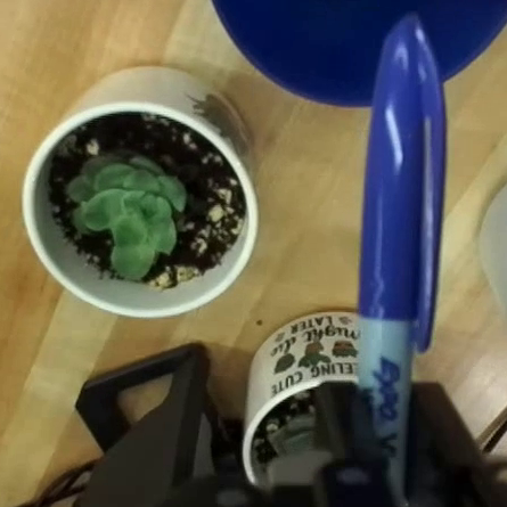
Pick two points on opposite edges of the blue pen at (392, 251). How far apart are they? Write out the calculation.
Actual size ≈ 1.3 cm
Opposite edges: (361, 249), (438, 254)
Apparent size = √((438 − 361)² + (254 − 249)²) = 77 px
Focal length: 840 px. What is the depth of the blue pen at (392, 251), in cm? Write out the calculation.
Depth = focal length × actual size ÷ apparent size = 840 × 1.3 ÷ 77 = 14.2 cm
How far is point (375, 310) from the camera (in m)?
0.150
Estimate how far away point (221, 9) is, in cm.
20.6
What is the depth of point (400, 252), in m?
0.145
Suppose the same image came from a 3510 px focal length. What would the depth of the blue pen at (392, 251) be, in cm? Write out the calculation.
Depth = focal length × actual size ÷ apparent size = 3510 × 1.3 ÷ 77 = 59.3 cm
